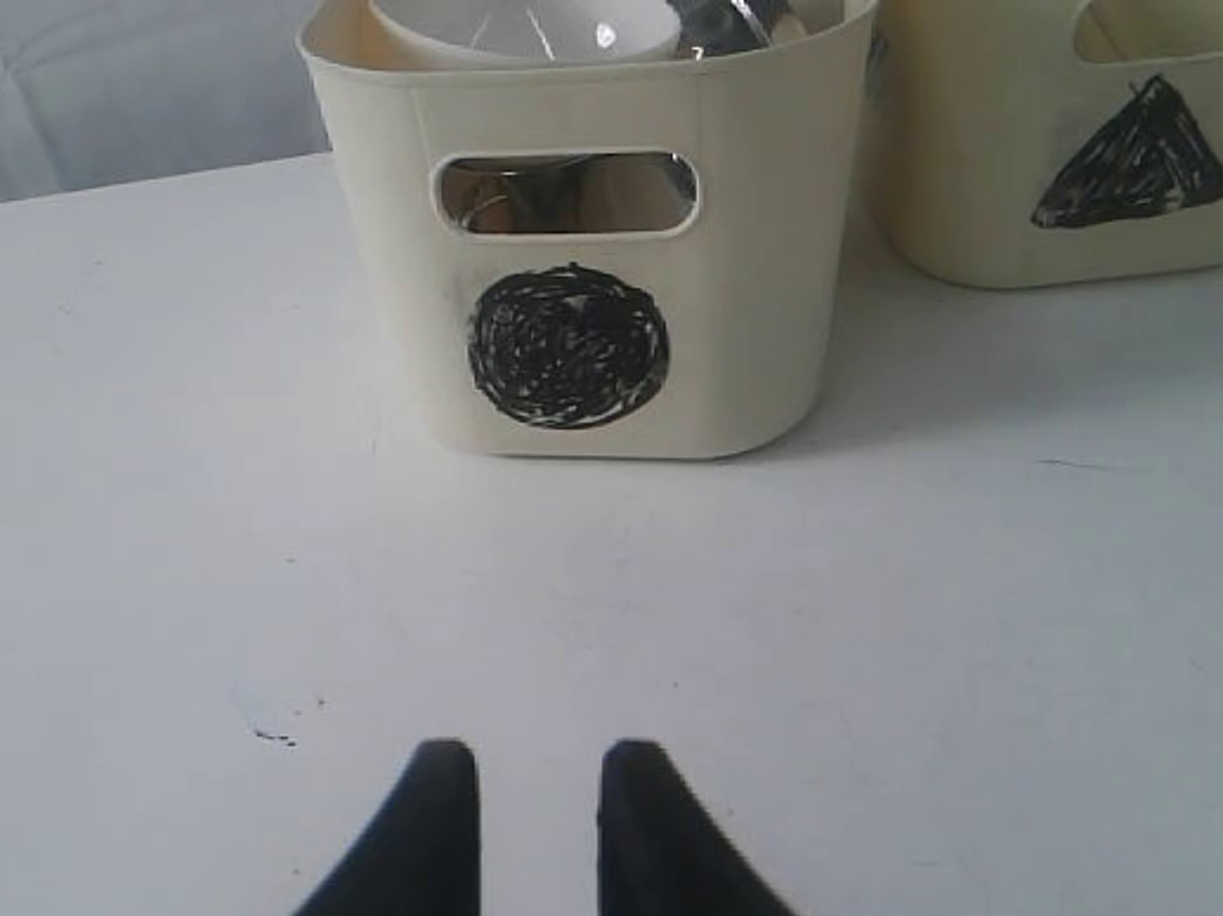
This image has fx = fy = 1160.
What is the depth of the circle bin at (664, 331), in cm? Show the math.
Real size: about 16.0 cm
Opposite edges: (355, 229), (841, 229)
Size in pixels = 841 - 355 = 486 px
Depth = focal length * real size / size in pixels = 1160 * 16.0 / 486 = 38.2 cm
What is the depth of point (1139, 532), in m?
0.38
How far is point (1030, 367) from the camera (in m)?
0.47
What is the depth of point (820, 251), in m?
0.38
